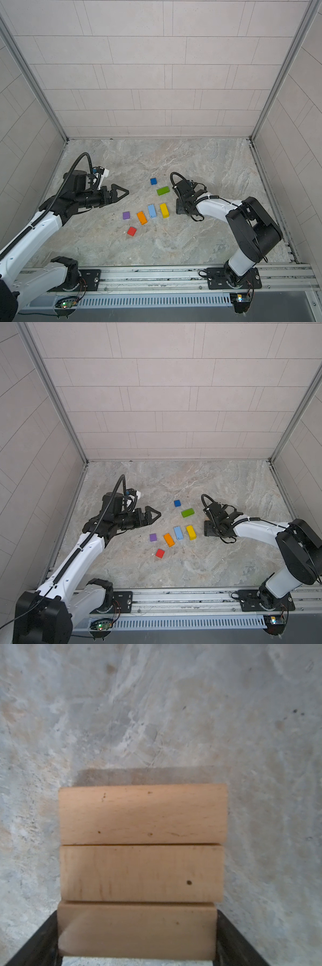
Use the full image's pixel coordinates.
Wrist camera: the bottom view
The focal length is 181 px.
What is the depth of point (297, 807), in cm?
9.3
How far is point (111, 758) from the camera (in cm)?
9.4
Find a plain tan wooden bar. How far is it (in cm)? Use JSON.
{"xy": [137, 928], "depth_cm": 8.1}
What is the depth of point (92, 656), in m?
0.090
